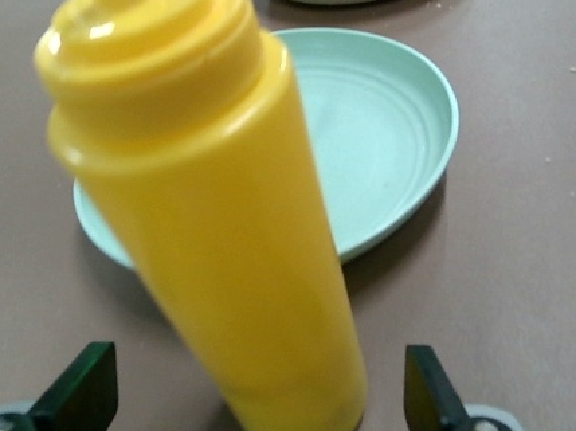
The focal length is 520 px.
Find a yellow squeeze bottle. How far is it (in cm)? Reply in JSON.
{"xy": [204, 194], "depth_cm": 8.6}
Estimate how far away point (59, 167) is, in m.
0.322
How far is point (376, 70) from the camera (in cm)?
31.3
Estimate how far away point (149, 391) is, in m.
0.199
